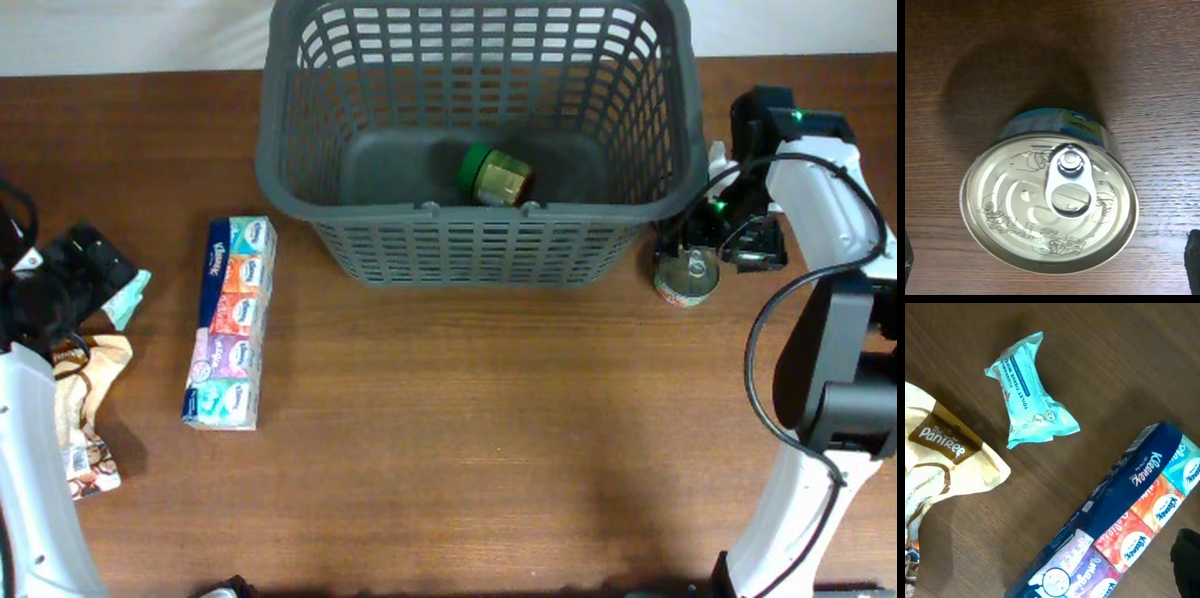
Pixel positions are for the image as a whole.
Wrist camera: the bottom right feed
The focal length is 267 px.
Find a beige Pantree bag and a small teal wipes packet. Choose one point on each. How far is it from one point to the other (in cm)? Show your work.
Beige Pantree bag: pixel (933, 459), depth ≈ 26.3 cm
Small teal wipes packet: pixel (1030, 391), depth ≈ 28.1 cm
Offset across the image ≈ 11.8 cm
Depth offset = 28.1 − 26.3 = 1.8 cm
Distance = √(offset across the image² + depth offset²) = √(11.8² + 1.8²) = 11.9 cm
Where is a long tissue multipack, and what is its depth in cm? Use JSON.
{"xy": [1126, 524], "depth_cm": 27.4}
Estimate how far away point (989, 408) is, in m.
0.323
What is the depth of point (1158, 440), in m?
0.292
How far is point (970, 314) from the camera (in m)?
0.331
